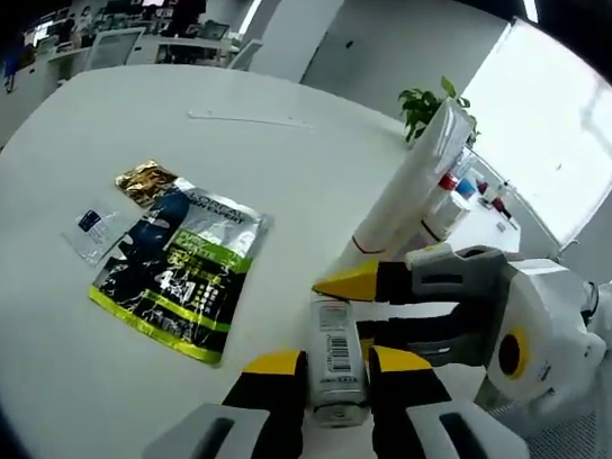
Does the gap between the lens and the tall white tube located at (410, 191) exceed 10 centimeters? Yep
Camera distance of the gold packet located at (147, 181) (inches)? Close to 8.6 inches.
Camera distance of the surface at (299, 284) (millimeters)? The camera is 209 millimeters from the surface at (299, 284).
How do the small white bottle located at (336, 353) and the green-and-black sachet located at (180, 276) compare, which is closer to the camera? Pretty sure it's the small white bottle.
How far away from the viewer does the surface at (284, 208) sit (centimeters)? Estimated at 27.6 centimeters.
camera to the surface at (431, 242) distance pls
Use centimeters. Maybe 19.9 centimeters.
